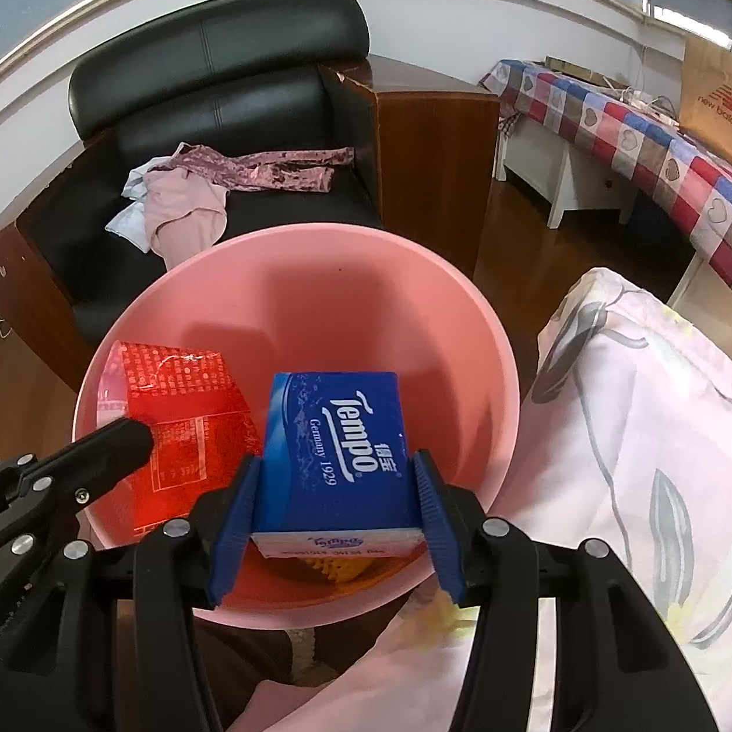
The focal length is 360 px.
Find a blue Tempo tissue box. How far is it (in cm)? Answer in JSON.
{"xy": [335, 491], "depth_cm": 10.9}
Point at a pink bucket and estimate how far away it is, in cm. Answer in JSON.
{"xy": [297, 296], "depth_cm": 25.9}
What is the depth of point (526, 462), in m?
0.160
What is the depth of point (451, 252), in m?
0.567
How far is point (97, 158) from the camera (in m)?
0.561
